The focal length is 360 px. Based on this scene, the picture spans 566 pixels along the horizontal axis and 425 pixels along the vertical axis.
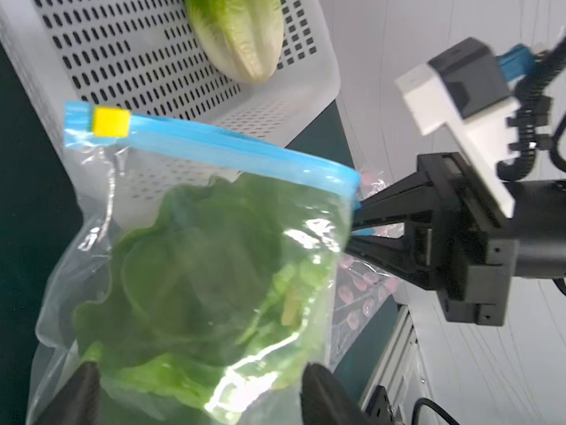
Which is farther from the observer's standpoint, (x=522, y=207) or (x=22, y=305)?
(x=522, y=207)

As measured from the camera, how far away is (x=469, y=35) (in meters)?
0.630

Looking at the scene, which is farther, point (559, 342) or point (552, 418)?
point (552, 418)

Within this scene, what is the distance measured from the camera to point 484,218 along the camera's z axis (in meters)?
0.246

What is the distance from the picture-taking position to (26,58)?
0.470ft

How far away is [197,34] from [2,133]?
0.233 m

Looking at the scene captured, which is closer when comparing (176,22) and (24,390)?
(24,390)

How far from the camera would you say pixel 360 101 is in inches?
29.05

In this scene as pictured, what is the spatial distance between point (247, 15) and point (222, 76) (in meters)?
0.084

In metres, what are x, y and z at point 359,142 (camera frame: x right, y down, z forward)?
(0.142, -0.133, 0.764)

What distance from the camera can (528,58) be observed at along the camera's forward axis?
22.2 cm

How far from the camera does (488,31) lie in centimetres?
61.9

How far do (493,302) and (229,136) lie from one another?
0.637 feet

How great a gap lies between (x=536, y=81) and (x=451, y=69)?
0.132 ft

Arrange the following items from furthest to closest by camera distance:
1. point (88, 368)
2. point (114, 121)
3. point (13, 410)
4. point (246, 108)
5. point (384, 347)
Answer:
1. point (384, 347)
2. point (246, 108)
3. point (13, 410)
4. point (114, 121)
5. point (88, 368)

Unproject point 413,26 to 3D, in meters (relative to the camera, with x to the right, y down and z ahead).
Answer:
(0.213, -0.299, 0.659)

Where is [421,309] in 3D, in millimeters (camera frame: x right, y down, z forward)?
(263, 178, 834)

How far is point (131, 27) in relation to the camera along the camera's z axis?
306mm

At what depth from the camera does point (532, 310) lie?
0.741 meters

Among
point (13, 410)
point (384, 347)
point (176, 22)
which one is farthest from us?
point (384, 347)

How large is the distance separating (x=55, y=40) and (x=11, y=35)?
0.126 metres

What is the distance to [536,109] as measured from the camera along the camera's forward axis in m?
0.230

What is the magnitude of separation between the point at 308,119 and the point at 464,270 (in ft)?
0.607
